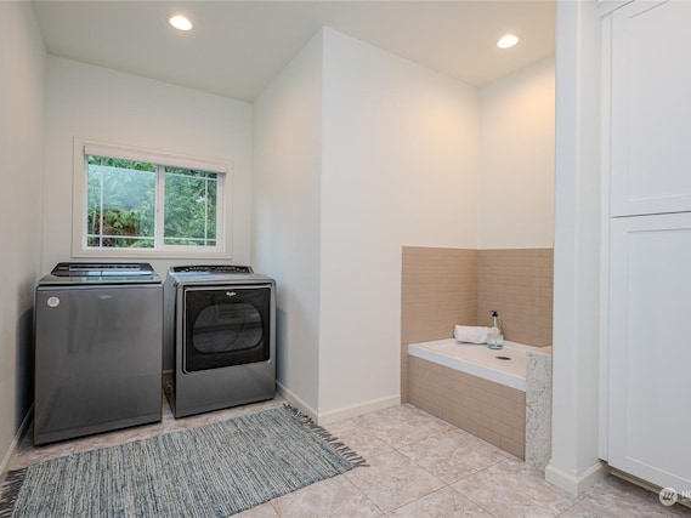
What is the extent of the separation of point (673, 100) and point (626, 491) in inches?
69.8

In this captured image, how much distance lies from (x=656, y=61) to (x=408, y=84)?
64.2 inches

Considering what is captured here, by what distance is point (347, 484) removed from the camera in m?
1.85

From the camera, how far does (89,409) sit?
92.8 inches

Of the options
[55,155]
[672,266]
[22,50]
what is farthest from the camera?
[55,155]

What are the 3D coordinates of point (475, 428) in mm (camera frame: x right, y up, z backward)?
(810, -1057, -2362)

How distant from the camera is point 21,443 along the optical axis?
2.28 meters

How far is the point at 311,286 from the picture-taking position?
2654mm

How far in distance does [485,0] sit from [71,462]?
3438 mm

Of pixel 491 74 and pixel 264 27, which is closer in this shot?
pixel 264 27

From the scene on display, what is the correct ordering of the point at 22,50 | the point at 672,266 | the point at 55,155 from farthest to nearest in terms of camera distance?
the point at 55,155
the point at 22,50
the point at 672,266

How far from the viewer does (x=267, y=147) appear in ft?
11.3

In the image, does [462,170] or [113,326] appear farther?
[462,170]

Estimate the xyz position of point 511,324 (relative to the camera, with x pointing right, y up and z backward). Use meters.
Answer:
(1.32, -0.52, -3.00)

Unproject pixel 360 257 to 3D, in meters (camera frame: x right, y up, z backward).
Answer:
(0.11, 0.01, -2.70)

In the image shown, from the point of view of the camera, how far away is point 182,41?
2.77m

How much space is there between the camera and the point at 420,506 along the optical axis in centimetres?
167

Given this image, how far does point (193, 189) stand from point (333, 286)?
6.37 feet

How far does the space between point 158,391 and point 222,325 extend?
0.57 meters

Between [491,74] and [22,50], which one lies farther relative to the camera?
[491,74]

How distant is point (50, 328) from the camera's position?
2263 millimetres

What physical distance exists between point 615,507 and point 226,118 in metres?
3.95

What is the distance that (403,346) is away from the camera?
289 centimetres
